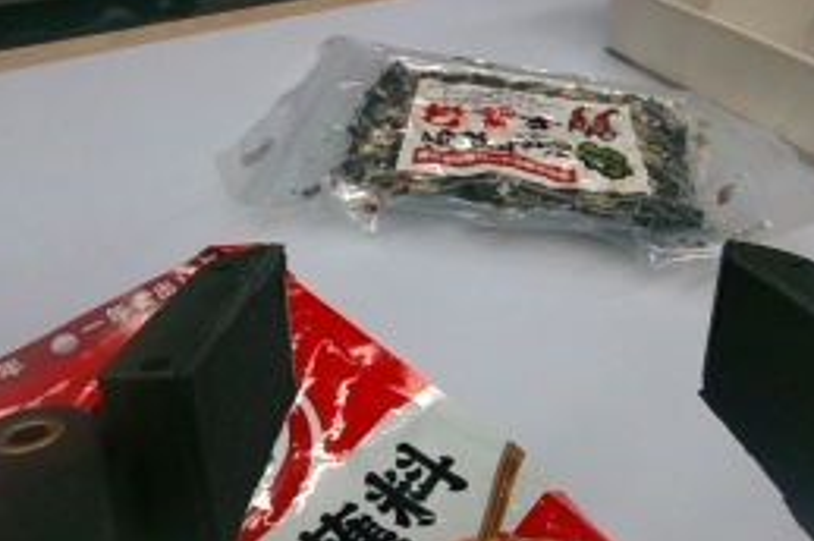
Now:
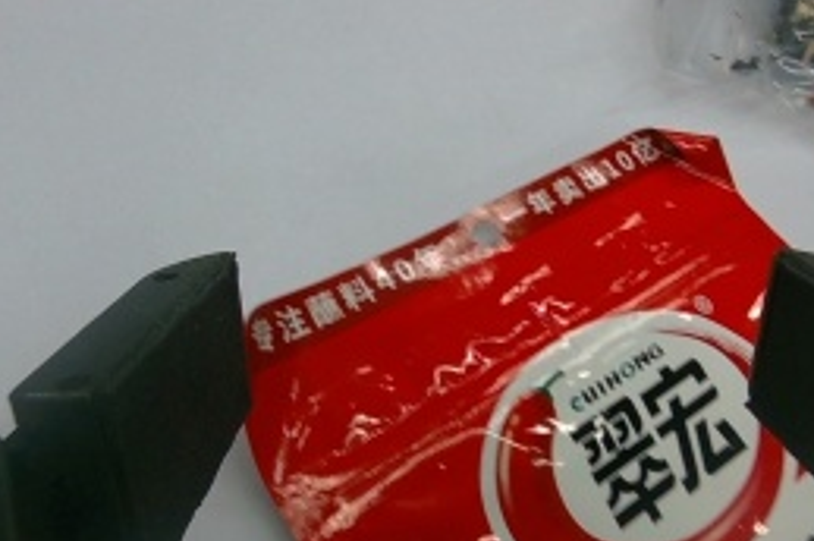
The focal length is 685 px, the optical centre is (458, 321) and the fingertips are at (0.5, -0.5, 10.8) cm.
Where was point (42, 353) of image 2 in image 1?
out of view
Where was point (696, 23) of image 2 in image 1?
[281, 171]
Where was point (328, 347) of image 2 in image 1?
out of view
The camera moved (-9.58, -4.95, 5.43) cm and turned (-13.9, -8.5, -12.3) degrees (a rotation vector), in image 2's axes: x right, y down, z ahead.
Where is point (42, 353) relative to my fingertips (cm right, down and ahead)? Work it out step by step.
In image 1: out of view, so can't triangulate
Estimated depth ~ 15.7 cm
Right of the camera = (x - centre x) * depth / focal length = (42 - 458) * 15.7 / 685 = -9.5 cm
Down from the camera = (y - centre y) * depth / focal length = (353 - 321) * 15.7 / 685 = 0.7 cm
From the fingertips = (right, down, depth) - fingertips = (-9.5, 0.7, 15.7) - (0.5, -0.5, 10.8) = (-10.0, 1.2, 4.9) cm
Between the fingers? no
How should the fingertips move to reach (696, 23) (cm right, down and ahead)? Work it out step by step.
In image 1: (281, 171)
Lens distortion: small
Without the rotation = (281, 171) rotated by (13.9, 8.5, 12.3) degrees = (431, -37)
Shift in x = 431 - 696 = -265 px
Pixels from centre = 431 - 458 = -27 px
Depth = (focal length * move right - pixels from centre * move ahead) / shift = (685 * (-9.58) - (-27) * 5.43) / (-265) = (-6562.3 - (-146.61)) / (-265) = -6415.69 / (-265) = 24.2 cm
Right of the camera = (x - centre x) * depth / focal length = (696 - 458) * 24.2 / 685 = 8.4 cm
Down from the camera = (y - centre y) * depth / focal length = (23 - 321) * 24.2 / 685 = -10.5 cm
From the fingertips = (right, down, depth) - fingertips = (8.4, -10.5, 24.2) - (0.5, -0.5, 10.8) = (7.9, -10.0, 13.4) cm
Between the fingers? no
